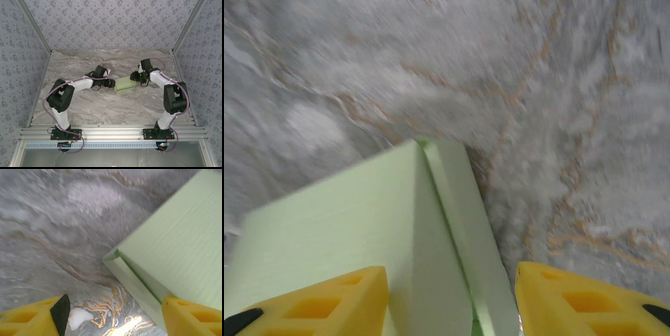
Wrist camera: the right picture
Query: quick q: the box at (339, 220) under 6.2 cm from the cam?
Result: no
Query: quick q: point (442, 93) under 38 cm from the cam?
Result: yes
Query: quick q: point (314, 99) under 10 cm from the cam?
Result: no
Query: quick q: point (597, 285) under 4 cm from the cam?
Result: no
